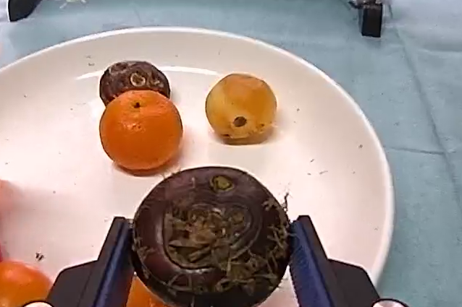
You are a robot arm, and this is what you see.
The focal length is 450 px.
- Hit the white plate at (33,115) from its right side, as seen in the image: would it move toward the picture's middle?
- no
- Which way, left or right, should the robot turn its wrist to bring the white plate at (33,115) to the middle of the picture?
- left
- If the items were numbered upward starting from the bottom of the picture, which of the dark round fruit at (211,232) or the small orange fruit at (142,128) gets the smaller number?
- the dark round fruit
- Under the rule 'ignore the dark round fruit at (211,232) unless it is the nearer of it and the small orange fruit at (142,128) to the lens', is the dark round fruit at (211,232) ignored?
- no
